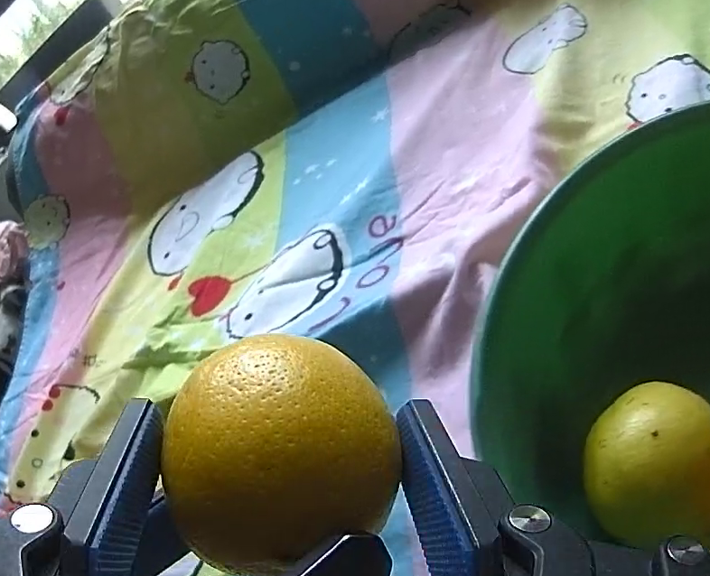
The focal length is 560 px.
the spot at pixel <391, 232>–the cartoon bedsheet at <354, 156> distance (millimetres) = 113
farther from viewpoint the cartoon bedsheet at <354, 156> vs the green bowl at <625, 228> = cartoon bedsheet
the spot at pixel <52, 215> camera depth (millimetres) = 666
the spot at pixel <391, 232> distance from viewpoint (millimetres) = 363
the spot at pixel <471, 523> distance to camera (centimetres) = 7.9
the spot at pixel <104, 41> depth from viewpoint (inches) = 23.9
